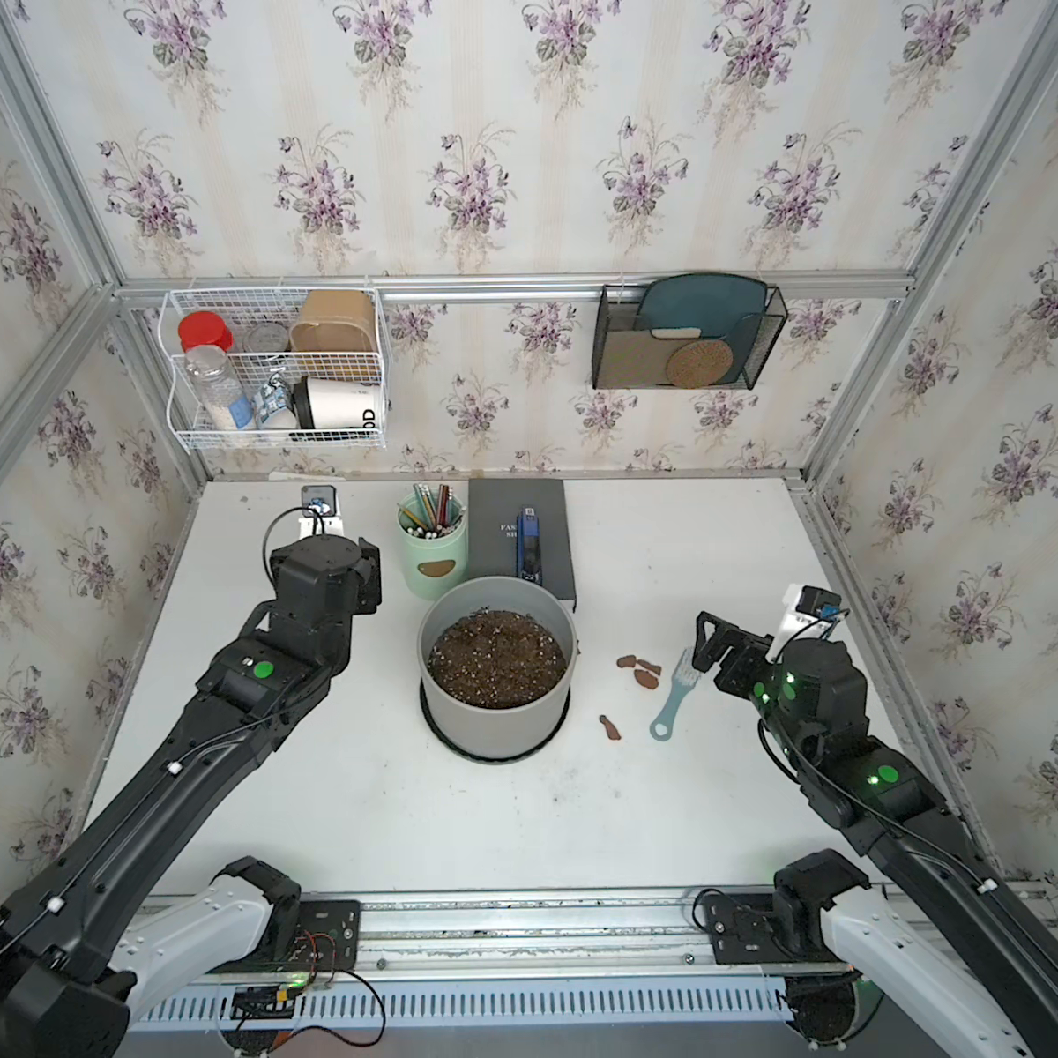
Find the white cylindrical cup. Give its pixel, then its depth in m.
(318, 405), 0.941 m
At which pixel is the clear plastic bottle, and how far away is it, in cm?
(216, 395), 92.2 cm
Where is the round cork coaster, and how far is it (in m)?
(694, 365), 0.992 m
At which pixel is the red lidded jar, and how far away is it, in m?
(200, 328), 0.932 m
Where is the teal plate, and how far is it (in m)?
(725, 307), 0.950 m
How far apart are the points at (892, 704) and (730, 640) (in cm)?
44.9
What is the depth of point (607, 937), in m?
0.759
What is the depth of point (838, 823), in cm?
54.3
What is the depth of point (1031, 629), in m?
0.828
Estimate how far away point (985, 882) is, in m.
0.482
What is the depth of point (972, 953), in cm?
47.5
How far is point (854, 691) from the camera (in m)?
0.552
